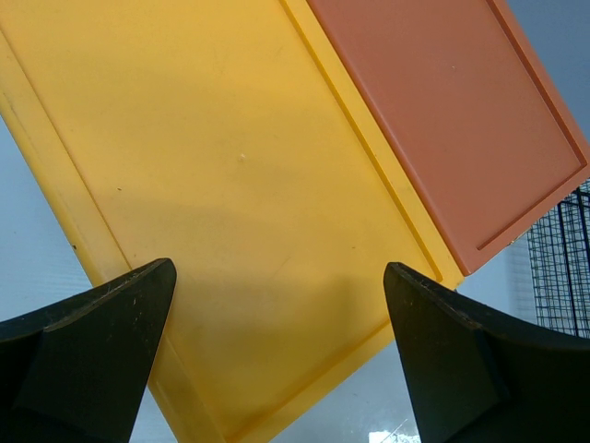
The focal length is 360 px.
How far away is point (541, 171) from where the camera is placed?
0.244 metres

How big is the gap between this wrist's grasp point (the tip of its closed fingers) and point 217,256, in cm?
2.9

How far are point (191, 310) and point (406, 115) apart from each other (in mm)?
163

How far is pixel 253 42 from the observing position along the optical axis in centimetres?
18.8

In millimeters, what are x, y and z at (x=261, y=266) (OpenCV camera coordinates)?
(-14, 18, 166)

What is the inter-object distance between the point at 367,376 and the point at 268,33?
0.370 meters

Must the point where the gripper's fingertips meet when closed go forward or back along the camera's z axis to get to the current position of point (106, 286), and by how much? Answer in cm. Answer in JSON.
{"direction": "back", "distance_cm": 4.0}

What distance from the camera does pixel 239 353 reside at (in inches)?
6.05

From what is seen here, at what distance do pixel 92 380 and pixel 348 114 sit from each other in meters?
0.170

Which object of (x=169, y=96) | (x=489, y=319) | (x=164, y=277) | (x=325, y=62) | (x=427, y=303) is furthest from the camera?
(x=325, y=62)

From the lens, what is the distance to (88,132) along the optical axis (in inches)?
5.98

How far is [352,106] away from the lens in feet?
0.656

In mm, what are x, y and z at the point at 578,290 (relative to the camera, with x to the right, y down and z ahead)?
(427, 93, 528)

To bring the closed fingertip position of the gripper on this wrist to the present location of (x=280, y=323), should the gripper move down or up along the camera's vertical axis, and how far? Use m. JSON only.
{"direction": "down", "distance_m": 0.026}

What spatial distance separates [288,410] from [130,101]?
0.500ft

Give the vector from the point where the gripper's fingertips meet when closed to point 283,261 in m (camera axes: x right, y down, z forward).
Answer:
(0.002, -0.001, 0.020)

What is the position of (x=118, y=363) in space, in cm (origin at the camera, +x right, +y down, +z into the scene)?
(-5.0, 4.0, 10.4)

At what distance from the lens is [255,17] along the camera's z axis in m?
0.191

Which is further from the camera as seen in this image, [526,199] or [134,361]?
[526,199]

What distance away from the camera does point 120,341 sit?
4.14 inches

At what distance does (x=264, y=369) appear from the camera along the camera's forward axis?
156 millimetres

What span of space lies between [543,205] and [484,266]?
301 mm

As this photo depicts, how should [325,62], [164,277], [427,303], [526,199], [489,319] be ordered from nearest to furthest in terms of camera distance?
[489,319] → [427,303] → [164,277] → [325,62] → [526,199]

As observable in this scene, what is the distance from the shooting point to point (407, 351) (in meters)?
0.123

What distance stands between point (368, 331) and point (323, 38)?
6.35 inches

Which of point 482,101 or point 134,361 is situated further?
point 482,101

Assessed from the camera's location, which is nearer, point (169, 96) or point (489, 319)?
point (489, 319)
